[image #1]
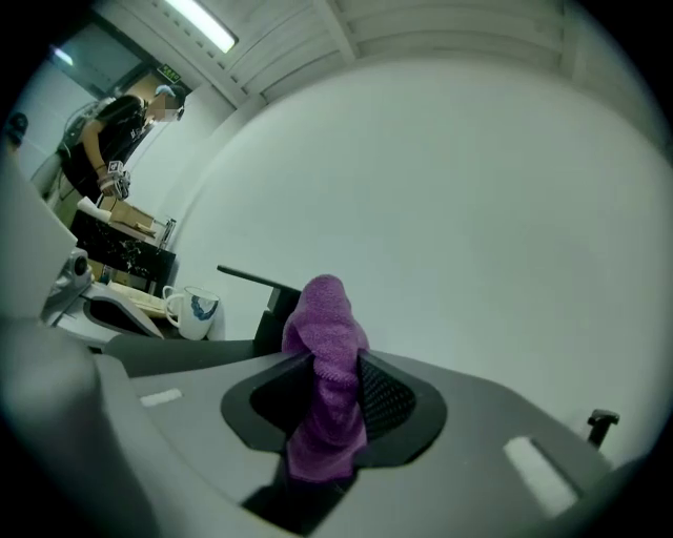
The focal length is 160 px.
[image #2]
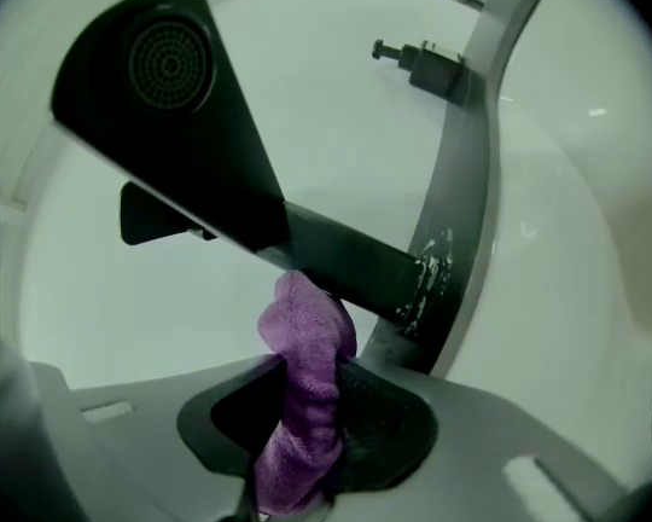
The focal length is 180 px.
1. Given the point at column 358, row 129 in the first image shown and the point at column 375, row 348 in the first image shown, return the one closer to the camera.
The point at column 375, row 348 in the first image shown is closest.
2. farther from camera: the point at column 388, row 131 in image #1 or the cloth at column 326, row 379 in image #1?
The more distant is the point at column 388, row 131 in image #1.
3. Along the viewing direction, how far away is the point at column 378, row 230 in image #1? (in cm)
Its depth is about 19.3 cm.
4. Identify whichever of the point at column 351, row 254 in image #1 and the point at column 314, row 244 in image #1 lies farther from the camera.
The point at column 314, row 244 in image #1 is more distant.
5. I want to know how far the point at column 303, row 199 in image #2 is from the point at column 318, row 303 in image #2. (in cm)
They're about 12.4 cm apart.
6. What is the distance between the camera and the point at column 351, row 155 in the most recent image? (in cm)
The depth is 19.2 cm.
